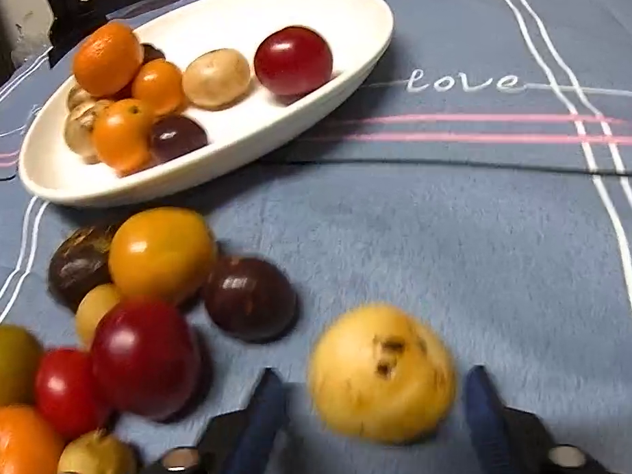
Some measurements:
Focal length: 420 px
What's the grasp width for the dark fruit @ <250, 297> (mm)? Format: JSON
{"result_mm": 31}
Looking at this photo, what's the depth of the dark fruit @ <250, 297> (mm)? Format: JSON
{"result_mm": 126}
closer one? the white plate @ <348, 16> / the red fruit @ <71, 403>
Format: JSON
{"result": "red fruit"}
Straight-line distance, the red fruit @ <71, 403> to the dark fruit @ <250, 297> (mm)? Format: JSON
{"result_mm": 73}
